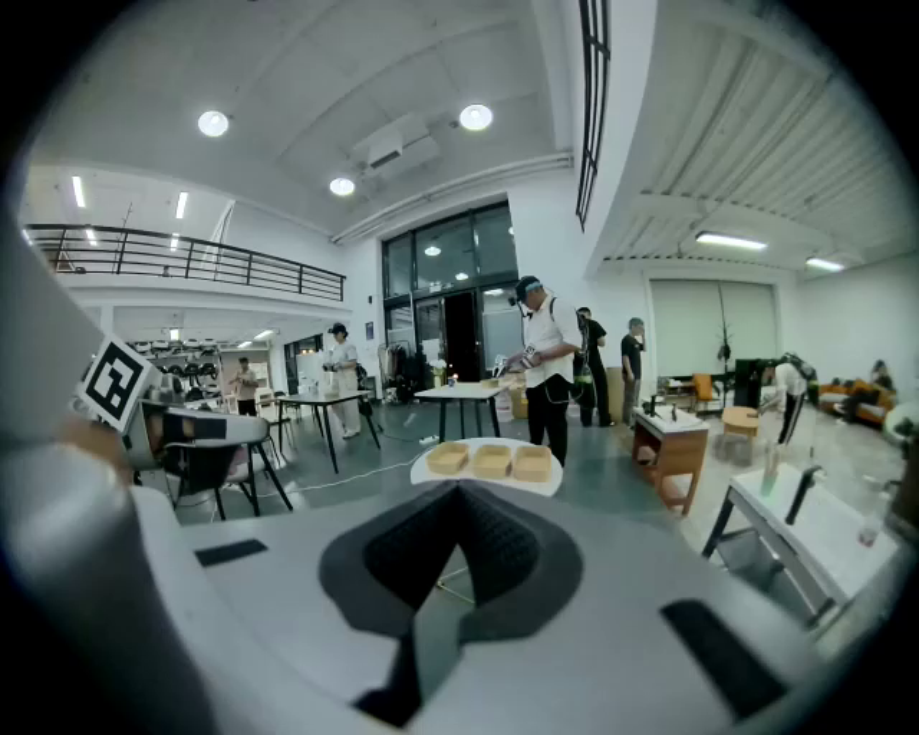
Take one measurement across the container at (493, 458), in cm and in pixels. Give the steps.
Actual span ≈ 12.7 cm
Opposite edges: (473, 462), (510, 462)
Apparent span = 510 - 473 = 37 px
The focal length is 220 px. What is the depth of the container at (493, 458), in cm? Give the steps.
Distance from the camera = focal length · actual span / apparent span = 220 · 12.7 / 37 = 75.5 cm
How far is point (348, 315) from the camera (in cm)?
538.0
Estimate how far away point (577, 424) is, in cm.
277.5
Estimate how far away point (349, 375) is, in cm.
279.4
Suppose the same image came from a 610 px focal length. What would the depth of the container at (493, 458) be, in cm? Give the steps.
Distance from the camera = focal length · actual span / apparent span = 610 · 12.7 / 37 = 209.4 cm
